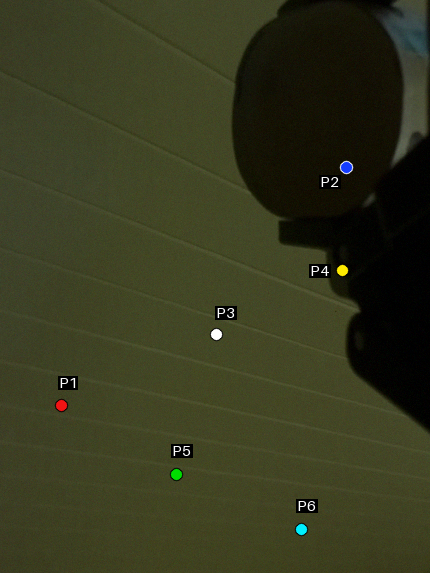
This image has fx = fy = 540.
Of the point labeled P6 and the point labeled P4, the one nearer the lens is the point labeled P4.
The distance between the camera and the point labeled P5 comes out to 90.3 cm.
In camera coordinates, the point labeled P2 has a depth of 13.2 cm.
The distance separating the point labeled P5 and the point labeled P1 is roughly 27.2 cm.
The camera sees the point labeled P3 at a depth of 66.4 cm.
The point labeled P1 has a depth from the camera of 71.6 cm.
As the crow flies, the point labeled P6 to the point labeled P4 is 117.0 cm.
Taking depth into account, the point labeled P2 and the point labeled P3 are 53.9 cm apart.
